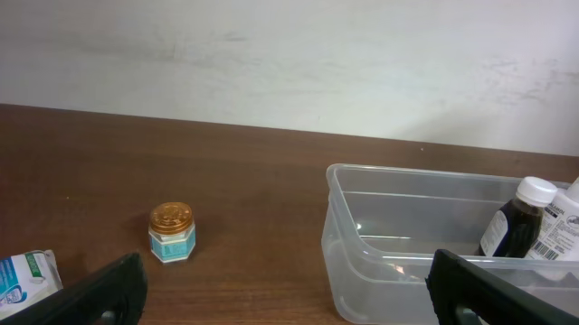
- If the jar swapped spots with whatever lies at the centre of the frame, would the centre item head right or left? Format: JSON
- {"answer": "left"}
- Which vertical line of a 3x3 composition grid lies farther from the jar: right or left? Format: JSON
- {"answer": "right"}
